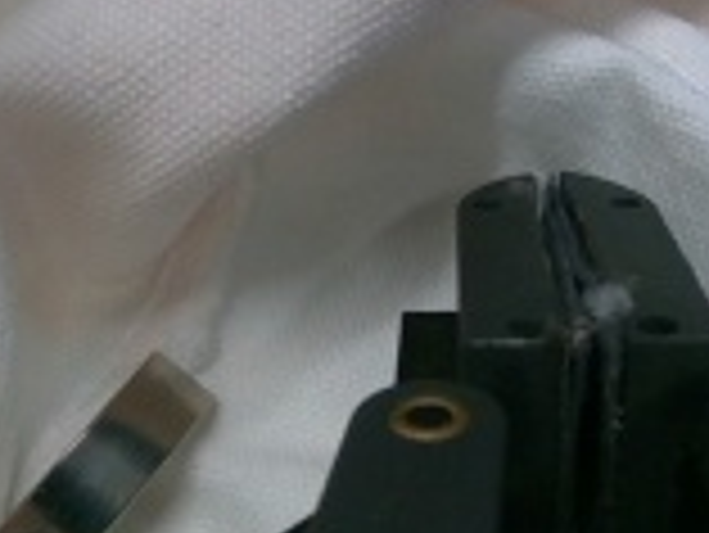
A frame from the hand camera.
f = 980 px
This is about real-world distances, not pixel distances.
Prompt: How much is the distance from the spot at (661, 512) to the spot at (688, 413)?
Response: roughly 0.9 cm

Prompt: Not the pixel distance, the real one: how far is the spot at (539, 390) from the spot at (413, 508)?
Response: roughly 1.9 cm

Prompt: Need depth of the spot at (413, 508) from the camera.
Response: roughly 6.5 cm

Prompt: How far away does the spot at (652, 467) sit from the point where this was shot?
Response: roughly 7.8 cm

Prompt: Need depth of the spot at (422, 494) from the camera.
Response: roughly 6.6 cm

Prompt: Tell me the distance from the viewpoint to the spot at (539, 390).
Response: roughly 7.9 cm

